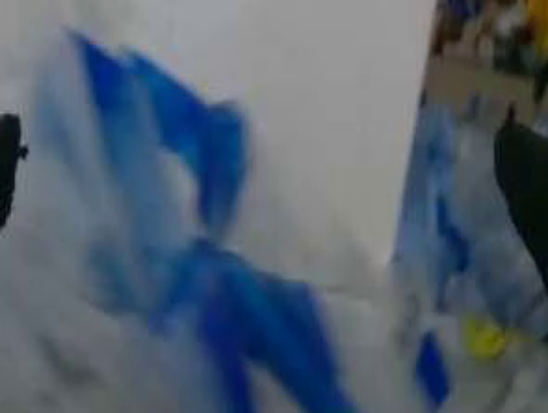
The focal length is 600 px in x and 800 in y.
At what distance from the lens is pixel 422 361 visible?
0.68m

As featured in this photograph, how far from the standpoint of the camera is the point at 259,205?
1.693 ft

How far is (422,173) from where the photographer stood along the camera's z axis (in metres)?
1.00

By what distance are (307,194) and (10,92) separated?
0.31 metres

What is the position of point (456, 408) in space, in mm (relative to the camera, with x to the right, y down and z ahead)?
(188, 157, 671)

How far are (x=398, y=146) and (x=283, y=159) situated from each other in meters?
0.22

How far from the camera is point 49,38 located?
31.9cm

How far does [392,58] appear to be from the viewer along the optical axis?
2.099 feet

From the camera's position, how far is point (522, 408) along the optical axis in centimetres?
70.9

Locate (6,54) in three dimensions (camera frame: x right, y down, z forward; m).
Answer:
(-0.143, -0.060, 0.304)

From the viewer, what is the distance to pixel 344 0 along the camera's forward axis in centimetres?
54.5

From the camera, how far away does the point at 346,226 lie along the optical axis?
64.2 cm

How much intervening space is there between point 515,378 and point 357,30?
353mm

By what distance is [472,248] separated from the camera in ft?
3.32

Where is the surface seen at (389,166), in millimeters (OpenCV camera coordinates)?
(126, -34, 689)
